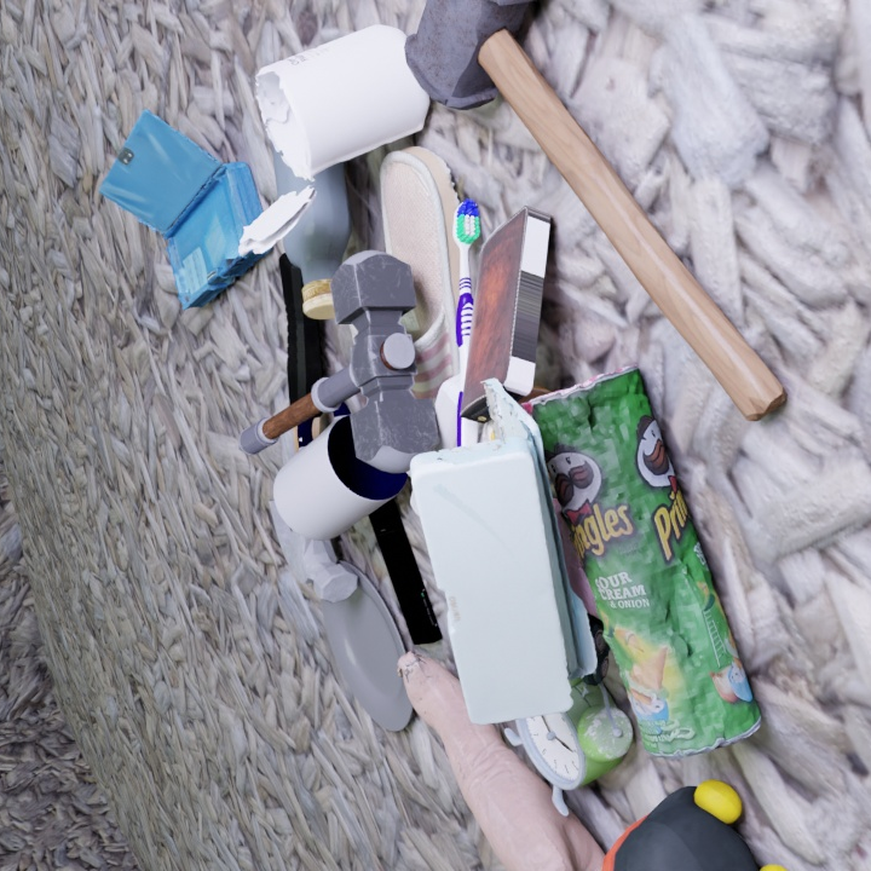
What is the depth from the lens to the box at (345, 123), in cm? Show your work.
Opposite edges: (238, 252), (429, 99)
Actual size across the line of sight ≈ 16.6 cm
Apparent size = √((429 − 238)² + (252 − 99)²) = 245 px
Focal length ≈ 1110 px
Depth = focal length × actual size / apparent size = 1110 × 16.6 / 245 = 75.2 cm
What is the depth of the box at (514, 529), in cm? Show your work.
Opposite edges: (484, 381), (569, 709)
Actual size across the line of sight ≈ 20.0 cm
Apparent size = √((569 − 484)² + (709 − 381)²) = 339 px
Depth = focal length × actual size / apparent size = 1110 × 20.0 / 339 = 65.5 cm
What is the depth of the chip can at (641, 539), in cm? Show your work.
Opposite edges: (579, 385), (711, 750)
Actual size across the line of sight ≈ 22.6 cm
Apparent size = √((711 − 579)² + (750 − 385)²) = 388 px
Depth = focal length × actual size / apparent size = 1110 × 22.6 / 388 = 64.7 cm
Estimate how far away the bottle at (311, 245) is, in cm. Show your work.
Opposite edges: (274, 151), (332, 318)
Actual size across the line of sight ≈ 13.7 cm
Apparent size = √((332 − 274)² + (318 − 151)²) = 177 px
Depth = focal length × actual size / apparent size = 1110 × 13.7 / 177 = 85.9 cm
